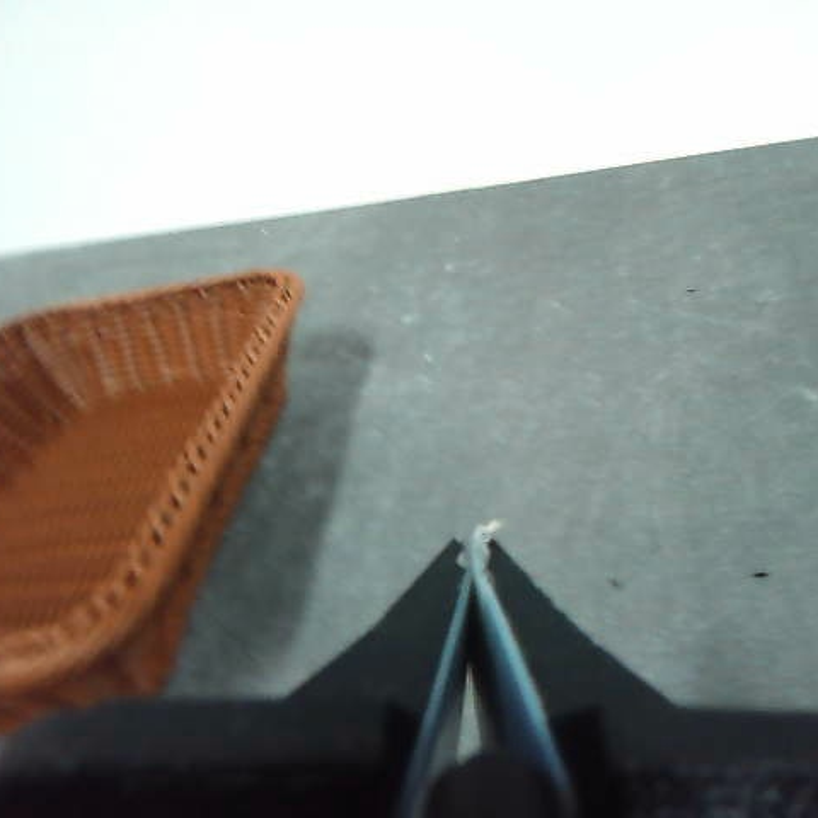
the brown woven basket at pixel 99,433 distance along gripper axis = 29 centimeters
the brown woven basket at pixel 99,433 lateral offset from jaws = left: 22 centimeters
